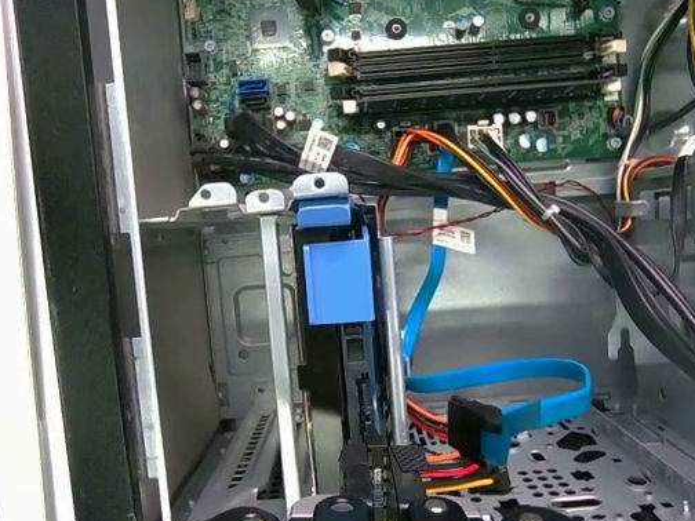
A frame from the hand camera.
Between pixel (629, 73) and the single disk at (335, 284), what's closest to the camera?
single disk at (335, 284)
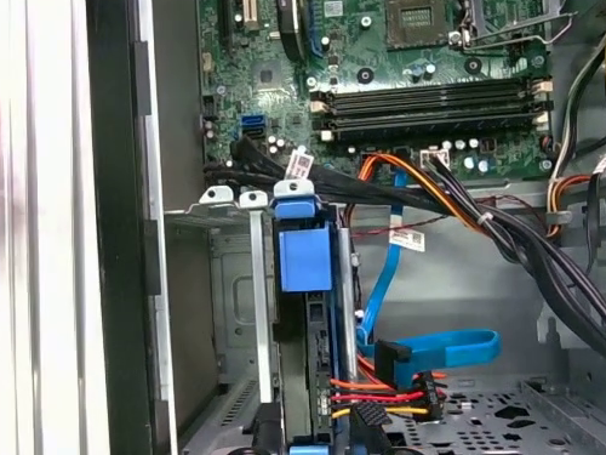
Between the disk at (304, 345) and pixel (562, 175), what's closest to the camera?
disk at (304, 345)
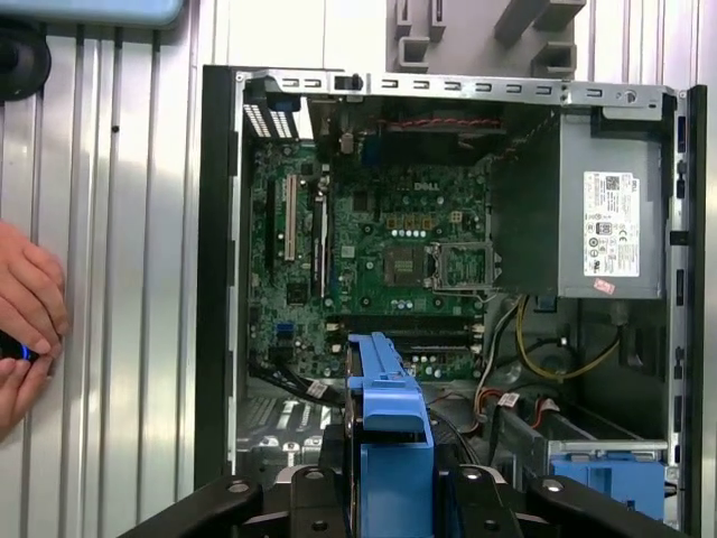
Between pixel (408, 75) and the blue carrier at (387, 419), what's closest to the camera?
blue carrier at (387, 419)
